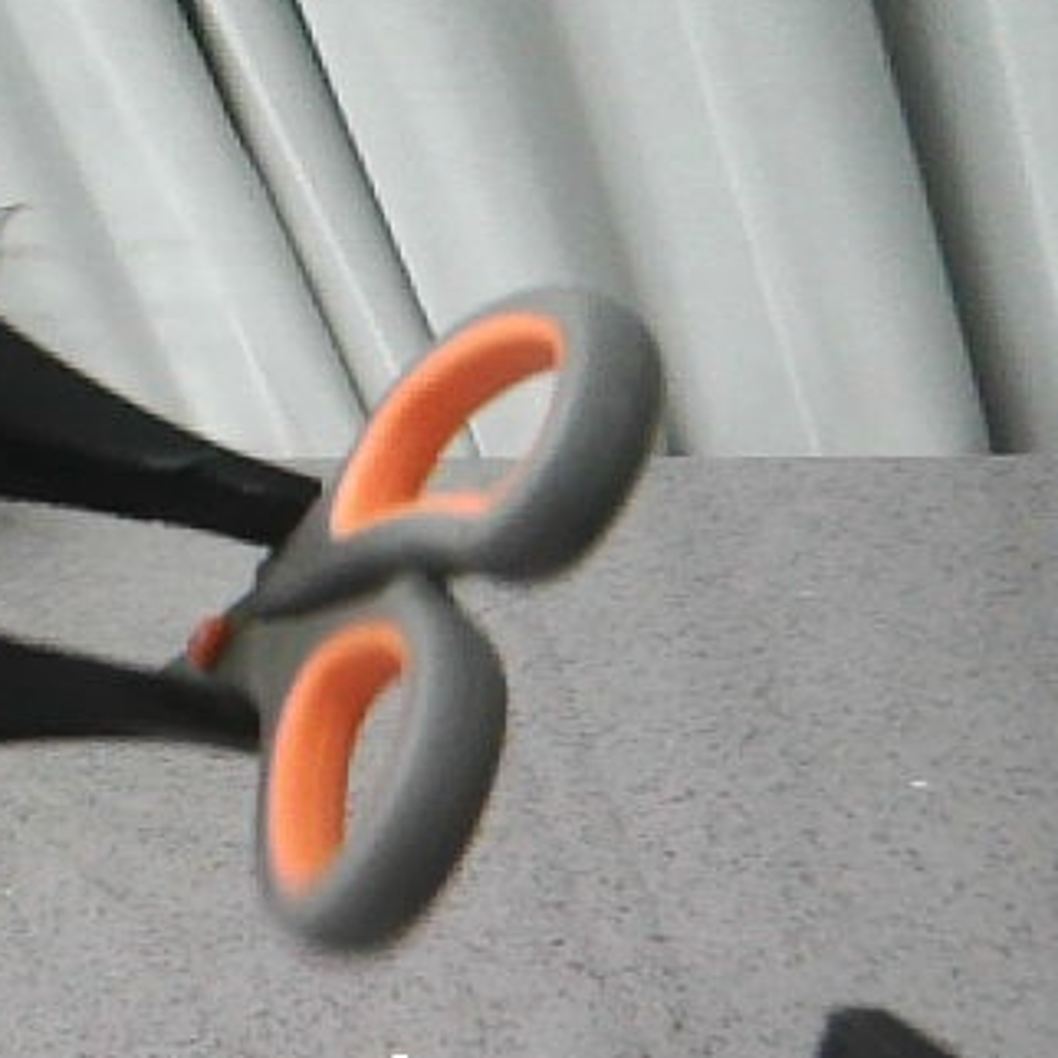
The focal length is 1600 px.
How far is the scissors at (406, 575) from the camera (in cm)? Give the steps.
Actual span ≈ 7.7 cm
Opposite edges: (263, 885), (540, 289)
Span in the image = √((540 - 263)² + (885 - 289)²) = 657 px
Distance from the camera = focal length · actual span / span in the image = 1600 · 7.7 / 657 = 18.8 cm
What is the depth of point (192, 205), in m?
0.841
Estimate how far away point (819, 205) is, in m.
0.630
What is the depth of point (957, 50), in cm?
58.9
